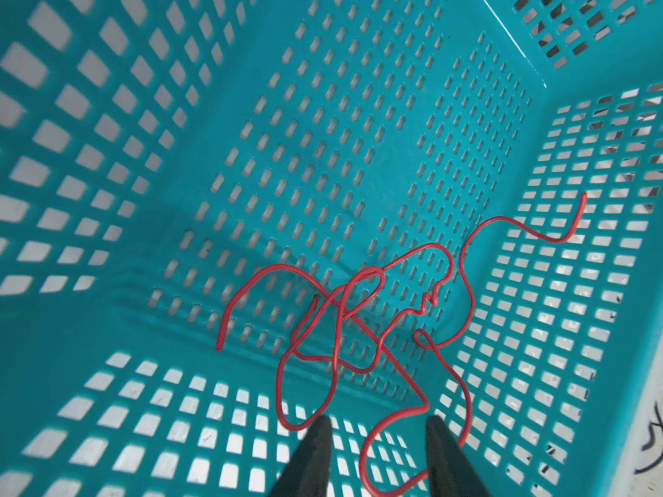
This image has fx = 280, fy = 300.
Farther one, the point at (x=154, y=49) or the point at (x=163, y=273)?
the point at (x=163, y=273)
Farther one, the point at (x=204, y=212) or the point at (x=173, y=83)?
the point at (x=204, y=212)
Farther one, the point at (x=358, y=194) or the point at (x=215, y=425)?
the point at (x=358, y=194)
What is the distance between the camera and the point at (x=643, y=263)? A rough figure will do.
about 0.14 m
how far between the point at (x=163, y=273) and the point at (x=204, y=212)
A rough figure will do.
about 0.04 m
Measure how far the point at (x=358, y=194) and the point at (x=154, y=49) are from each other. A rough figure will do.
about 0.12 m
